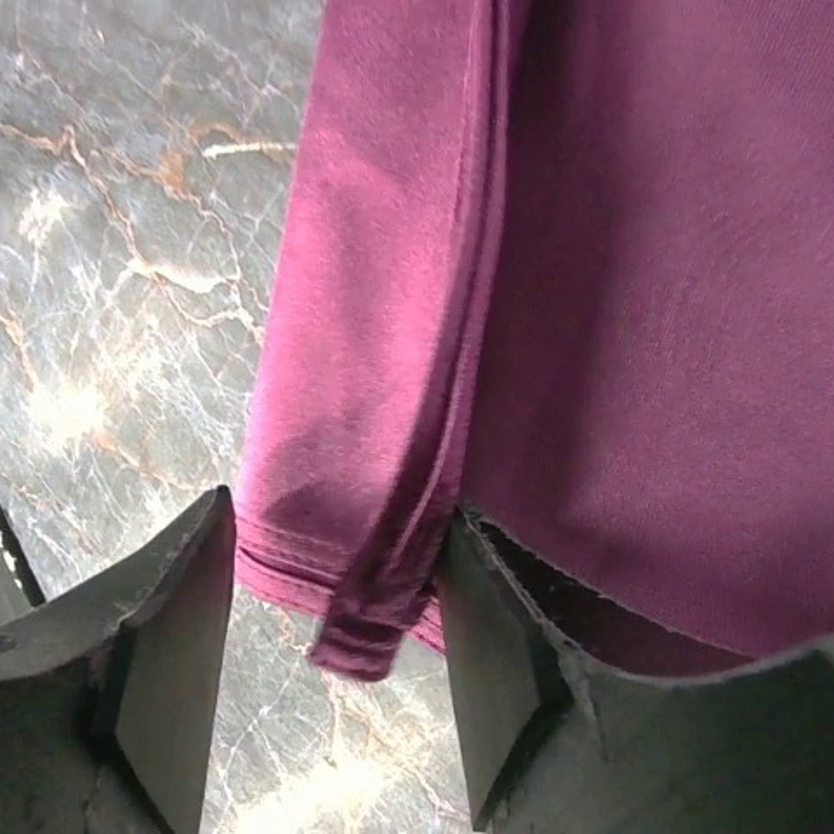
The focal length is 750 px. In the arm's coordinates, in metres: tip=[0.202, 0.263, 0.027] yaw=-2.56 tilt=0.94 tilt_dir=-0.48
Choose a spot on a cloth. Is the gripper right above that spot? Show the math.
Cloth: pixel (675, 313)
Where the gripper would land: (333, 504)
Gap right in the picture ≈ 0.058 m
Gap up in the picture ≈ 0.037 m
Picture right, in the arm's axes = (cos(yaw), sin(yaw)) = (cos(-2.56), sin(-2.56)) = (-0.836, -0.549)
Picture up, in the arm's axes = (-sin(yaw), cos(yaw)) = (0.549, -0.836)
Move = gap right × picture right + gap up × picture up = 0.058 × (-0.836, -0.549) + 0.037 × (0.549, -0.836) = (-0.028, -0.063) m
New position = tip + move = (0.202, 0.263) + (-0.028, -0.063) = (0.174, 0.200) m
Length of the move = √((-0.028)² + (-0.063)²) = 0.069 m
Lined up (within 0.02 m)? 0.069 ≥ 0.02, so no
